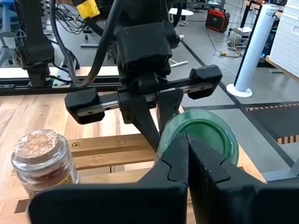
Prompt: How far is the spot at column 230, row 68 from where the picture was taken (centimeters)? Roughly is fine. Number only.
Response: 274

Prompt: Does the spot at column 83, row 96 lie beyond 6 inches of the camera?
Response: yes

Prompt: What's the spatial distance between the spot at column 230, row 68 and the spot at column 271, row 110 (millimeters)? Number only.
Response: 1062

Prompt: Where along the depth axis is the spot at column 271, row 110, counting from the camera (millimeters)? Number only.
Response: 1870

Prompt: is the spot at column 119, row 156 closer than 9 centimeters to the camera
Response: no

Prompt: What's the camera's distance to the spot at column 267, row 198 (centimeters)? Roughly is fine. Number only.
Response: 3

